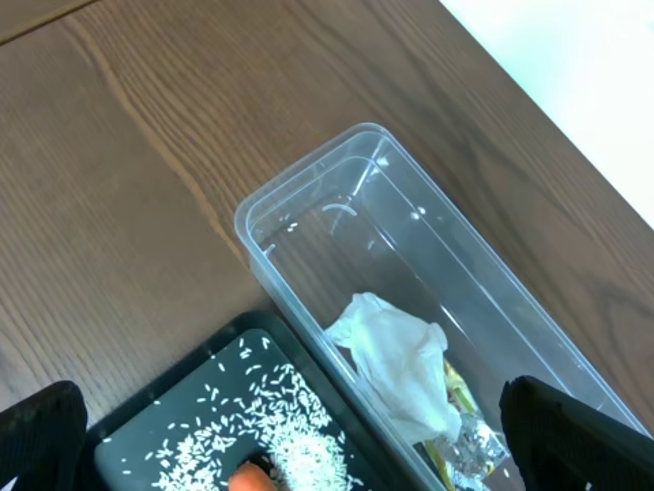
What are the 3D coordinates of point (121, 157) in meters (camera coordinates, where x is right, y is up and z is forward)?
(-0.181, 0.077, 0.377)

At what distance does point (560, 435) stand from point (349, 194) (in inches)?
13.17

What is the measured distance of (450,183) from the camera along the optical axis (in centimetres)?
43.8

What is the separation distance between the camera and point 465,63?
48.4cm

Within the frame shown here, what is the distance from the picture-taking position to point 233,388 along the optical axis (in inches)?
13.38

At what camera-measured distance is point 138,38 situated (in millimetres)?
413

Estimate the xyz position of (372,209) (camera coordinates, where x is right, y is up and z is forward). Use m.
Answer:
(0.039, 0.032, 0.397)

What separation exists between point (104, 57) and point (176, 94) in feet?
0.253

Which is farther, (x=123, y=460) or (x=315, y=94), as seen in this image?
(x=315, y=94)

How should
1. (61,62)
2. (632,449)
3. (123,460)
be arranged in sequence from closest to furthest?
1. (632,449)
2. (123,460)
3. (61,62)

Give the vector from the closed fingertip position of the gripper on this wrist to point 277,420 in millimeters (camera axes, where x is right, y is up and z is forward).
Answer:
(-31, -102, 246)

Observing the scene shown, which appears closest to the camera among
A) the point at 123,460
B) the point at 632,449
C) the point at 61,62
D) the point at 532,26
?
the point at 632,449

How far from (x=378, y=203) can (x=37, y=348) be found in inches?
11.58

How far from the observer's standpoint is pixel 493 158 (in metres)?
0.456

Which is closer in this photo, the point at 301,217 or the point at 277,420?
the point at 277,420

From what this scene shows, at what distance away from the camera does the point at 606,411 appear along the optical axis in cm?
31.0

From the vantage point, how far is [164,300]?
1.152 feet

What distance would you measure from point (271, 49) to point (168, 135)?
140mm

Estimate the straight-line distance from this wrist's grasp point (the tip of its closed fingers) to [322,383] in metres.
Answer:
0.271

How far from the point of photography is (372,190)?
377 millimetres

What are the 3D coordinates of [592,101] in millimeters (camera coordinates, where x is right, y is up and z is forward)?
(254, 138, 441)

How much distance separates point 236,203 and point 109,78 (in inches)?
6.69

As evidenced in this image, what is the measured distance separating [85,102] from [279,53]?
19.1 cm

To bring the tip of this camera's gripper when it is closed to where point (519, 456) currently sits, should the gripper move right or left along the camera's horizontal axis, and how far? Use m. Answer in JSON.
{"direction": "right", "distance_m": 0.047}

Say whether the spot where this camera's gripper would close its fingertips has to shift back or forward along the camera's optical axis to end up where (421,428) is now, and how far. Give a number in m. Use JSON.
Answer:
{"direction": "forward", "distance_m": 0.239}

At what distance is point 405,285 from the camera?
1.294ft

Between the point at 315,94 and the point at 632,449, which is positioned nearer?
the point at 632,449
